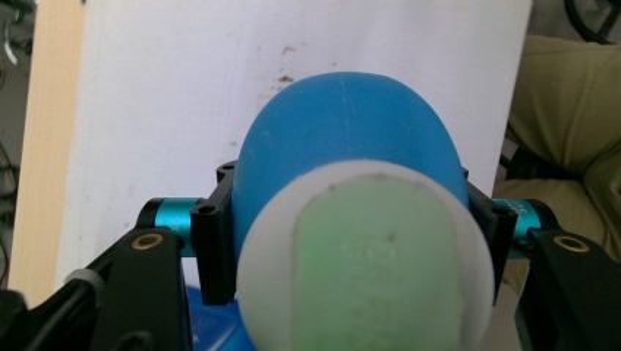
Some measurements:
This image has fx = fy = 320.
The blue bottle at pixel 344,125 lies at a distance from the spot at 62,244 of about 47.8 centimeters.
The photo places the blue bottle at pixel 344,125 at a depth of 8.1 centimeters.
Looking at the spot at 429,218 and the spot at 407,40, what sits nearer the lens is the spot at 429,218.
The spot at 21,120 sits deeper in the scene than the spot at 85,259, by 73.4 centimeters.
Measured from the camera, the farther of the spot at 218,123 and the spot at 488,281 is the spot at 218,123.
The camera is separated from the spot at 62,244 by 41.0 centimeters.
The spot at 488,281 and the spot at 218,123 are 34.9 centimeters apart.
